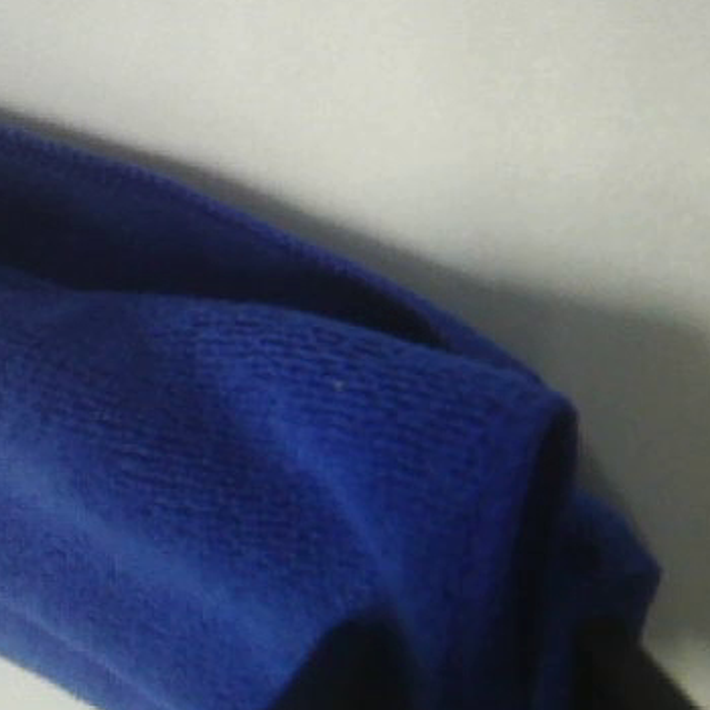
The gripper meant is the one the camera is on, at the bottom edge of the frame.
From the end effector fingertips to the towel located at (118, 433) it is 2.0 inches.
